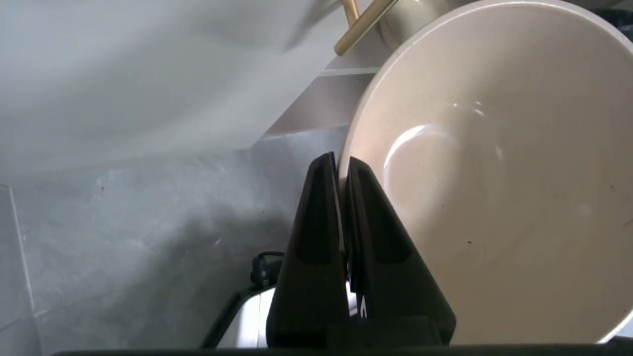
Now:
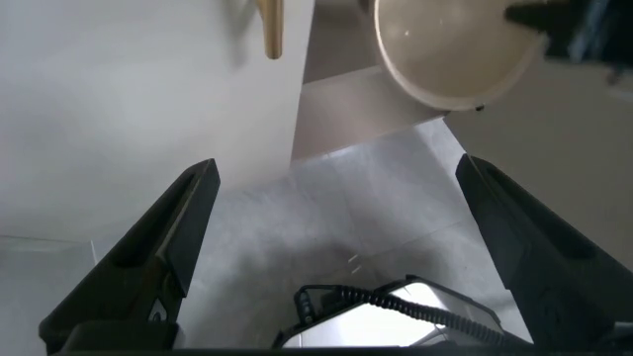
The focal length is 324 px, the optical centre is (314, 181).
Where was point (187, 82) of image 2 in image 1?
[241, 53]
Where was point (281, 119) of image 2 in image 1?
[283, 97]
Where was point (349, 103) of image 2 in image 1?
[317, 90]
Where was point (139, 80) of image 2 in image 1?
[208, 43]
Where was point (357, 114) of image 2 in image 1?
[322, 101]
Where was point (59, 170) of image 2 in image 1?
[66, 108]
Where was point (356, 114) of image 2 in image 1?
[322, 101]
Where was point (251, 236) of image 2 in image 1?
[201, 202]
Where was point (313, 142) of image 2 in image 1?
[279, 121]
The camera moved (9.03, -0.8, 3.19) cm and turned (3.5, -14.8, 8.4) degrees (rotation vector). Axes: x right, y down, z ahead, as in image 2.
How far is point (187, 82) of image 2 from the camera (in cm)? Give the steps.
In image 1: (241, 53)
Lens distortion: small
With the camera's turn undone = (241, 53) rotated by (-3.5, 14.8, -8.4) degrees = (311, 84)
Disparity in x = 311 - 187 = 124 px
Pixels from centre = 311 - 314 = -3 px
Depth = (focal length * move right - pixels from centre * move ahead) / disparity = (324 * 9.03 - (-3) * 3.19) / 124 = (2925.72 - (-9.57)) / 124 = 2935.29 / 124 = 23.7 cm
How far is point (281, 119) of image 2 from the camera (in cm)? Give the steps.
In image 1: (283, 97)
Lens distortion: small
With the camera's turn undone = (283, 97) rotated by (-3.5, 14.8, -8.4) degrees = (356, 117)
Disparity in x = 356 - 281 = 75 px
Pixels from centre = 356 - 314 = 42 px
Depth = (focal length * move right - pixels from centre * move ahead) / disparity = (324 * 9.03 - 42 * 3.19) / 75 = (2925.72 - 133.98) / 75 = 2791.74 / 75 = 37.2 cm
